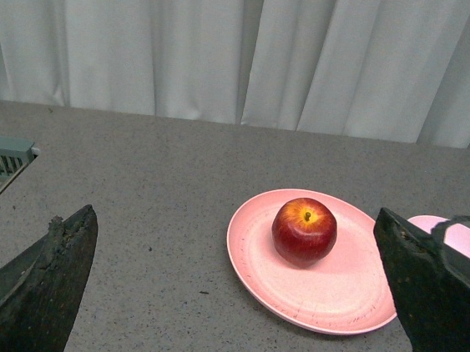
1. Relative to the salmon-pink plate seen at 341,297, is steering to the left a move toward or away from it?
Away from.
2. If the camera pans right, will the salmon-pink plate seen at 341,297 drift toward the middle of the frame?
Yes.
